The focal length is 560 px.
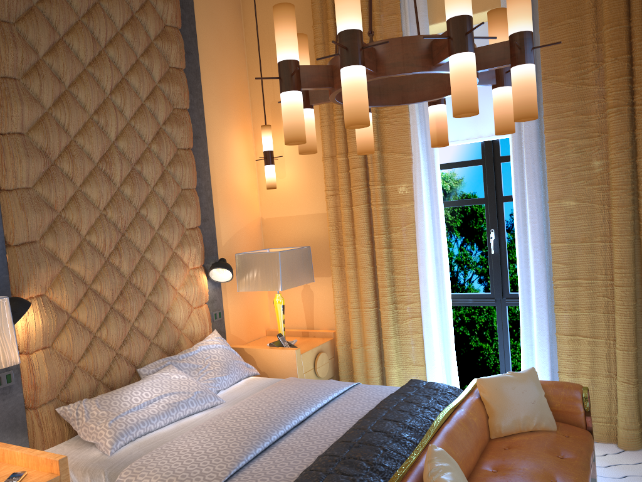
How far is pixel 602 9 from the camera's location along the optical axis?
342 centimetres

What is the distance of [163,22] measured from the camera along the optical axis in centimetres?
396

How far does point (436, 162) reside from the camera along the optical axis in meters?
4.11

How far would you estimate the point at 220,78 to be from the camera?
15.1ft

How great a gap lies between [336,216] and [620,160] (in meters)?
2.04

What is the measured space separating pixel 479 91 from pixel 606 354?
208 centimetres

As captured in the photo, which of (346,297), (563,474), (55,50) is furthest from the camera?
(346,297)

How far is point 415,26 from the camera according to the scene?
4083 millimetres

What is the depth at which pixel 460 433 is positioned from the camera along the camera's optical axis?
2.69 meters

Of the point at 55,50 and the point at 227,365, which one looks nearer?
the point at 55,50

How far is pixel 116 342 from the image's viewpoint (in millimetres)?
3464

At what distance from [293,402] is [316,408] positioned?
0.14m

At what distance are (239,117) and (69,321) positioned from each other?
237 centimetres

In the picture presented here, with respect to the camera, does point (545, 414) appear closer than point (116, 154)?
Yes

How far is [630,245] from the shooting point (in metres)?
3.44

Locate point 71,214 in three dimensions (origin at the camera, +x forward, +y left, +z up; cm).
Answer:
(323, 145, 22)

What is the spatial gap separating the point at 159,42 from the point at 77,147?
1105mm

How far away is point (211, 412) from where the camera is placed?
3389mm

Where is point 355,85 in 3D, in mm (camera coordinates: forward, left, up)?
(1867, -115, 562)

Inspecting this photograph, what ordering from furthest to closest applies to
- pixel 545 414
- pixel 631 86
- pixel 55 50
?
pixel 631 86
pixel 55 50
pixel 545 414

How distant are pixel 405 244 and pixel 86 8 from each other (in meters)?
2.65

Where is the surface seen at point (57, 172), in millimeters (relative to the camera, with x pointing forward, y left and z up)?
(3159, 1498, 453)

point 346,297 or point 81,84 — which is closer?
point 81,84
